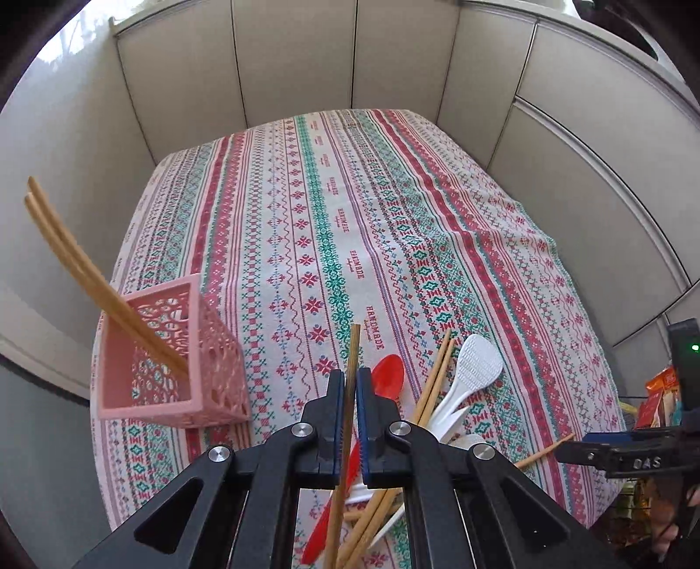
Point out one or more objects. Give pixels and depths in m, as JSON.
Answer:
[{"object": "pink basket", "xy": [149, 394], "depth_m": 0.146}]

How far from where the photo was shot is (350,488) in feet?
0.56

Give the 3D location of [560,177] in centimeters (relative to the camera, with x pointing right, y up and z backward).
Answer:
(59.3, 36.9, -52.5)

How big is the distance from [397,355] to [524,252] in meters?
0.23

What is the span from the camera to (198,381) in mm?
109

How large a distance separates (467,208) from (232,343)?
33.3cm

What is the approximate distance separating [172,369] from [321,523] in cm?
15.6

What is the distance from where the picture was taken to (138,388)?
0.14m

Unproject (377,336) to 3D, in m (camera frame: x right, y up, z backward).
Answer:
(0.023, -0.026, -0.234)

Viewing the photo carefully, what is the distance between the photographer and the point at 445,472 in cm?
6.0

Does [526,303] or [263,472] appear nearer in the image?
[263,472]

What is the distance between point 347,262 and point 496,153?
856mm

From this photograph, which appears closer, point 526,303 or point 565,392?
point 565,392

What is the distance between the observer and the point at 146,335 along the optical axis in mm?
134

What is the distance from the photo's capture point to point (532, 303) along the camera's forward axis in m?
0.26

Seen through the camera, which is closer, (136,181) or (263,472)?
(263,472)

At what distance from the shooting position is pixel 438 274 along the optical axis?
270 millimetres

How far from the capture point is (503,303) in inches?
10.17
